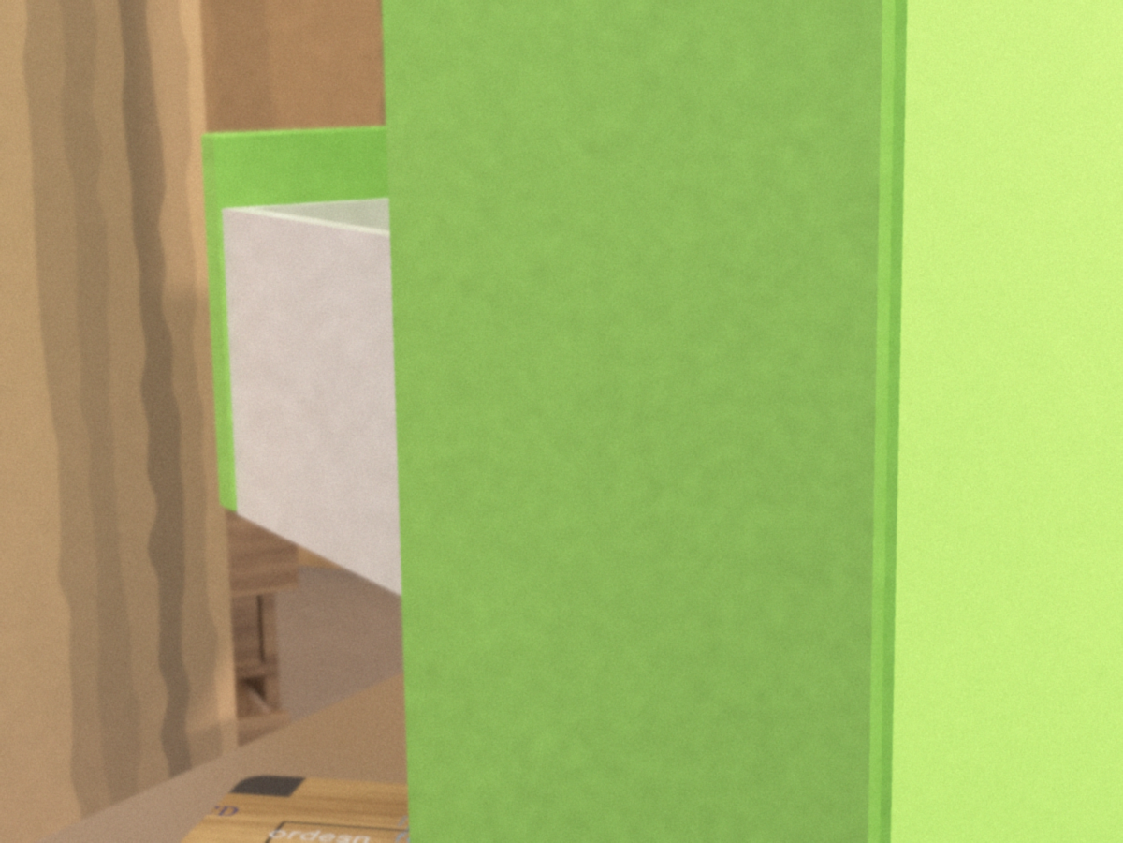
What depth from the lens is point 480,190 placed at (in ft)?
1.69

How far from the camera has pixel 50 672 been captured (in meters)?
1.06

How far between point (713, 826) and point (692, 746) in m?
0.02

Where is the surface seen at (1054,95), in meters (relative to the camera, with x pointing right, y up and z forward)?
(0.103, 0.068, 0.400)

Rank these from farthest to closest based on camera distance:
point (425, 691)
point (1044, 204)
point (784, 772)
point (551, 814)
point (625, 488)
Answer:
1. point (425, 691)
2. point (551, 814)
3. point (625, 488)
4. point (784, 772)
5. point (1044, 204)

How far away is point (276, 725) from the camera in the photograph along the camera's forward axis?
2082 millimetres

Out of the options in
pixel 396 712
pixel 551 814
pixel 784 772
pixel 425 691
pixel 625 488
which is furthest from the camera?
pixel 396 712

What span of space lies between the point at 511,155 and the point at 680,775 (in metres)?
0.17

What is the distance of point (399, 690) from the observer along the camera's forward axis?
1005 mm

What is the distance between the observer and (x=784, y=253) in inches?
16.15

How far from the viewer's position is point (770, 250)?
1.358ft

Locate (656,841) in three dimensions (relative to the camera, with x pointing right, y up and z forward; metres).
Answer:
(0.024, -0.106, 0.481)

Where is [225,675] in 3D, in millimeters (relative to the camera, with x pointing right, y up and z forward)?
(-207, -157, 1177)

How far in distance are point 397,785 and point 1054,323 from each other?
1.731ft

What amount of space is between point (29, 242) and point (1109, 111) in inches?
28.59

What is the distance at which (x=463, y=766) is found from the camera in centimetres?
56.4

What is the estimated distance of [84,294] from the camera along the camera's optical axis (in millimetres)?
1051

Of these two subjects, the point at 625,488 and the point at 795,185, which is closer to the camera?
the point at 795,185

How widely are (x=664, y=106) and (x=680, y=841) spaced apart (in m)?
0.18

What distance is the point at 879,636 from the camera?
0.40 m

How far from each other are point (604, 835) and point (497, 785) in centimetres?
5.5

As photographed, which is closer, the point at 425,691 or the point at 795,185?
the point at 795,185
